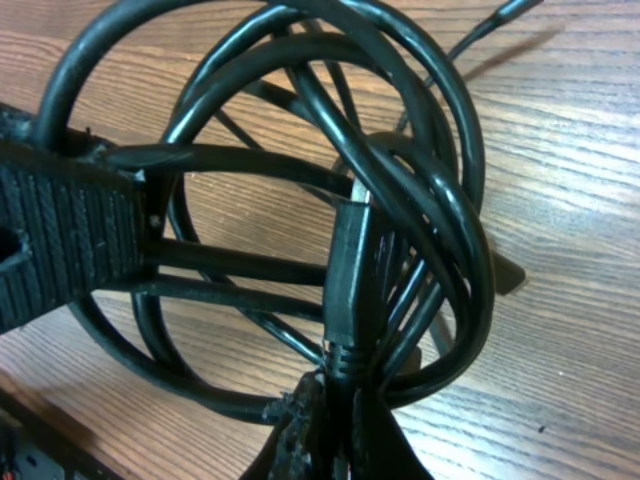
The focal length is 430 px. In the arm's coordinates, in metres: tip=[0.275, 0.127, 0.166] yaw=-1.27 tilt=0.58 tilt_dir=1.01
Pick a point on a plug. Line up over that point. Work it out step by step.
Plug: at (350, 286)
Spot straight below the gripper: (466, 296)
Gap right in the image ≈ 0.005 m (measured parallel to the ground, though from here the point appears left of the landing spot)
Gap up in the image ≈ 0.026 m
Image right, in the arm's axes = (cos(yaw), sin(yaw)) = (cos(-1.27), sin(-1.27)) = (0.296, -0.955)
Image up, in the arm's axes = (-sin(yaw), cos(yaw)) = (0.955, 0.296)
Move = gap right × image right + gap up × image up = 0.005 × (0.296, -0.955) + 0.026 × (0.955, 0.296) = (0.026, 0.003) m
Target = tip + move = (0.275, 0.127) + (0.026, 0.003) = (0.301, 0.130) m
Distance to move = √(0.026² + 0.003²) = 0.026 m
Lined up to begin with (within 0.02 m)? 0.026 ≥ 0.02, so no
